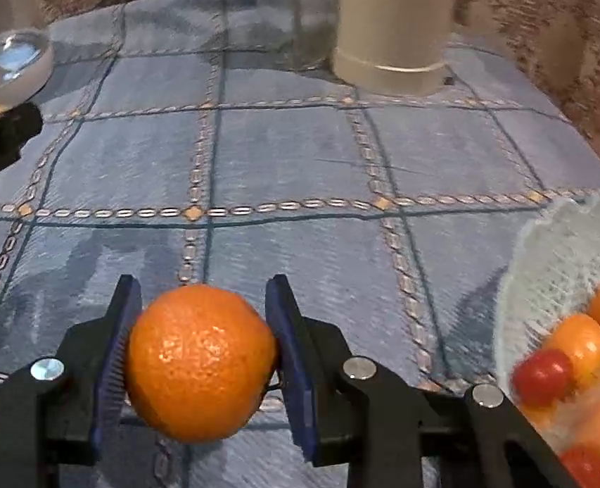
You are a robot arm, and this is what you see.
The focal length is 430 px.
(1) what depth is point column 274, row 111 at
Solution: 35.6 cm
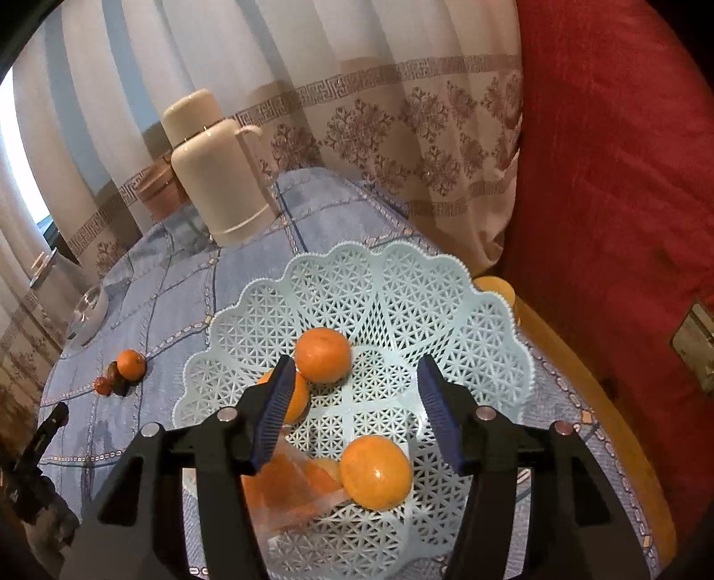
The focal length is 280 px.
(2) what depth is point column 471, row 140 at
Solution: 65.8 cm
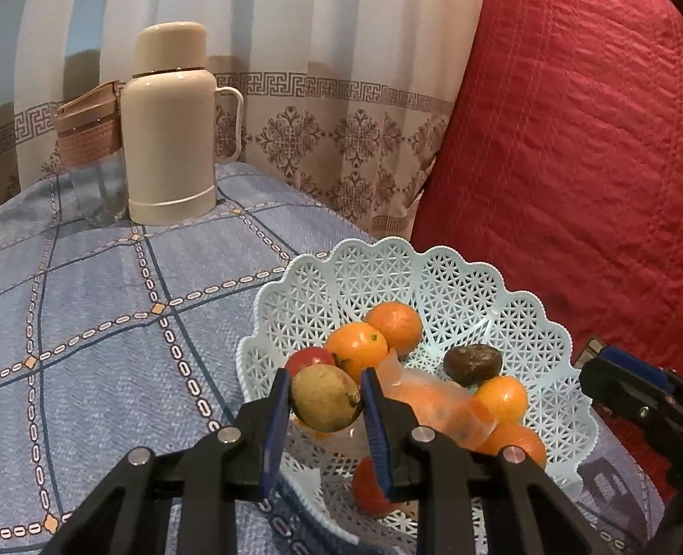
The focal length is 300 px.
(3) what depth is point column 321, row 390 at
Solution: 10.7 cm
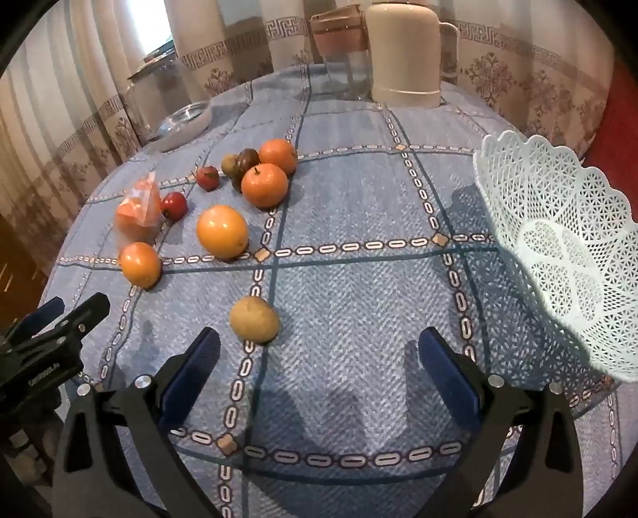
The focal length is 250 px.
(4) what depth is point column 357, row 210 at
Solution: 18.5 cm
